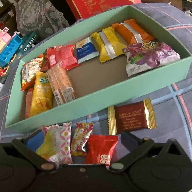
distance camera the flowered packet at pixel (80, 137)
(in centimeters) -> About 19 cm.
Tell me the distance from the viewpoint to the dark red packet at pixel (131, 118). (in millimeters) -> About 167 mm.
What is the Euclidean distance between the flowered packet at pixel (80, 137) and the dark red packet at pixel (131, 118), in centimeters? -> About 9 cm.
